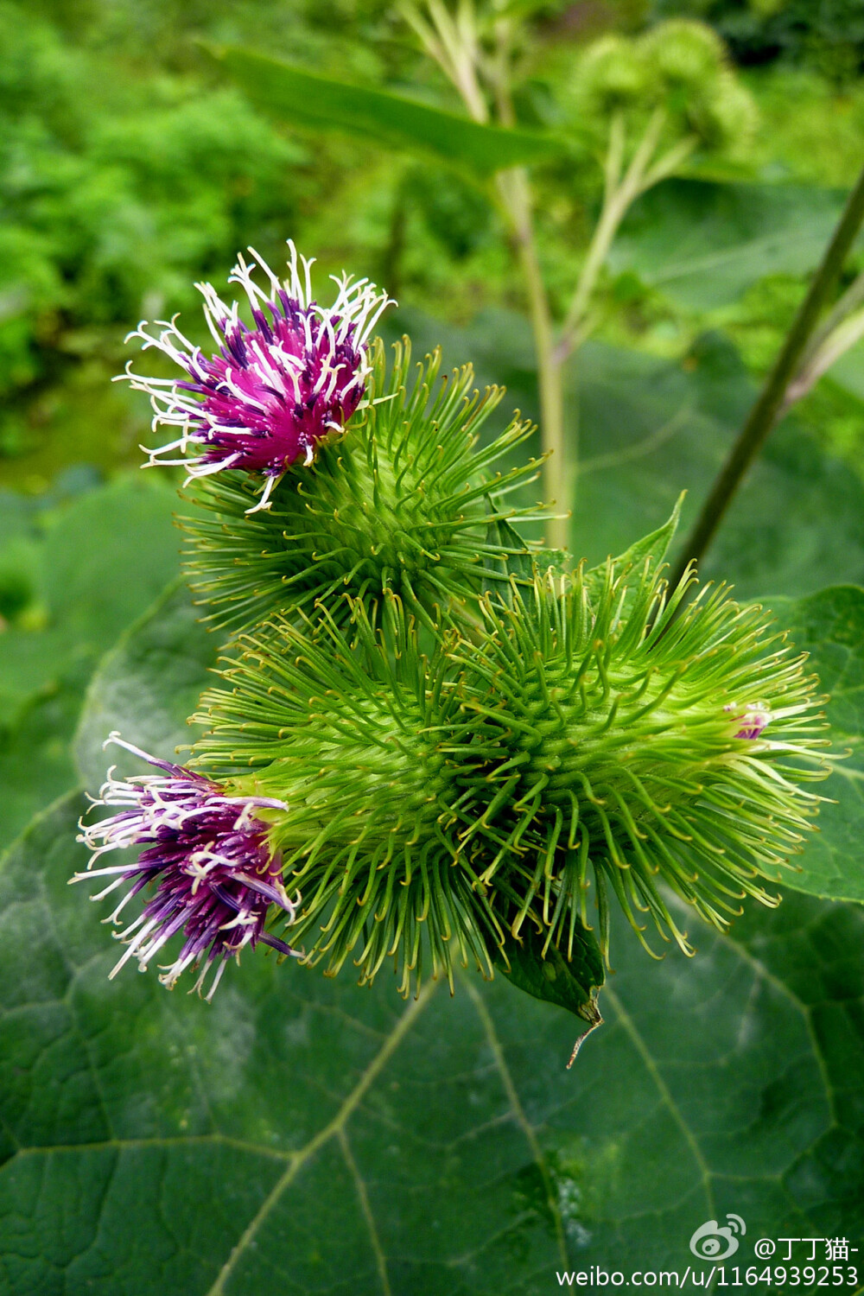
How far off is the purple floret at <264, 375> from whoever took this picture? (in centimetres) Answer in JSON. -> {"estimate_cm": 11.4}
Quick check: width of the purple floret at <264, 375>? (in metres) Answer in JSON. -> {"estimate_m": 0.018}
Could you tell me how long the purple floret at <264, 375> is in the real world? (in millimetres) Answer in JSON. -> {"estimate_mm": 26}
